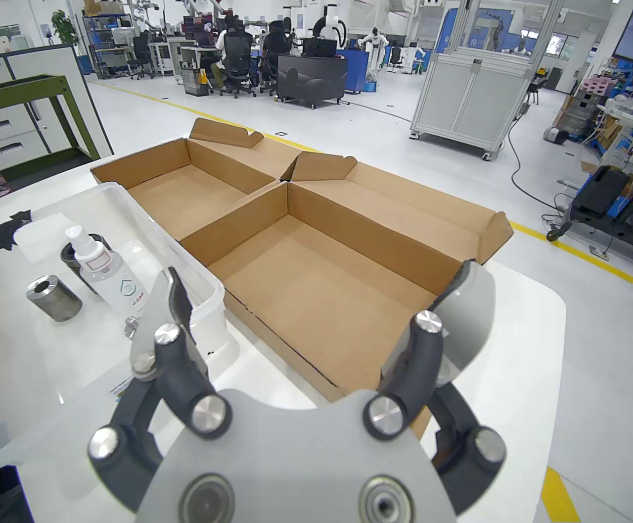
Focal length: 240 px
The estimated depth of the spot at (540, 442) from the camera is 21.4 centimeters.
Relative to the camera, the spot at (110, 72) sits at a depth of 443.8 centimeters.
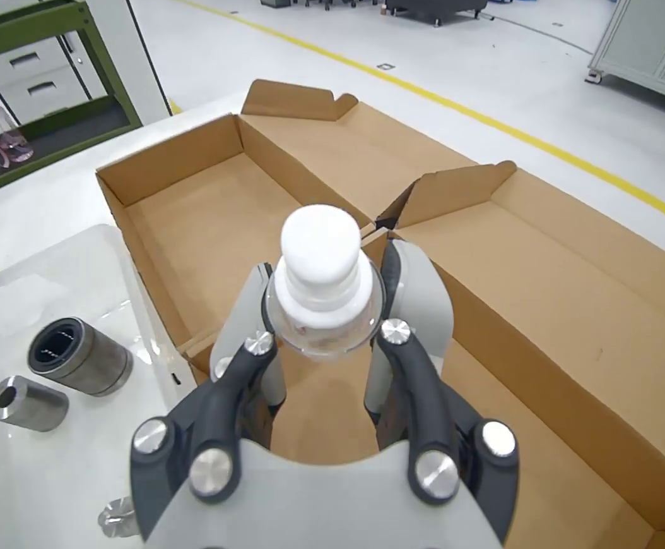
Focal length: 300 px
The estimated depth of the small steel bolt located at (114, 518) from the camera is 20.0 centimeters.
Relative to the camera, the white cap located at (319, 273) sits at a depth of 7.3 centimeters.
